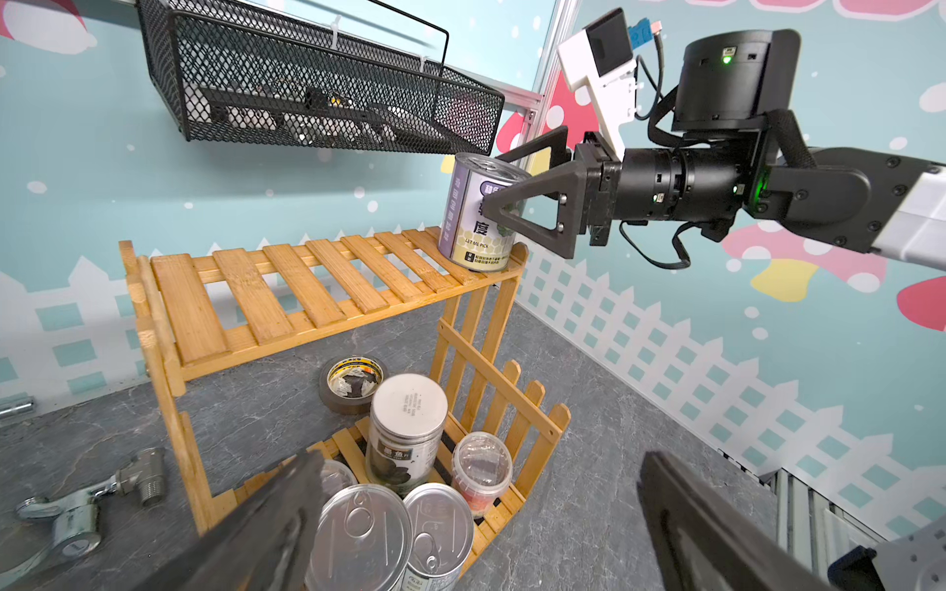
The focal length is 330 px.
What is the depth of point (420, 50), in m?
0.54
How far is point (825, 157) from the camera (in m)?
0.24
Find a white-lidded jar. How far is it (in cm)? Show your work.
Location: (409, 405)
Edges: (370, 425), (439, 442)
Apparent size = sqrt((439 - 370)**2 + (442 - 425)**2) = 71 px
Real size ~ 7.5 cm
Distance from the camera = focal length * real size / apparent size = 330 * 7.5 / 71 = 34.9 cm
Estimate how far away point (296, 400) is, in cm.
47.2
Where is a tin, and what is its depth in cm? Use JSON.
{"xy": [474, 243], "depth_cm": 29.6}
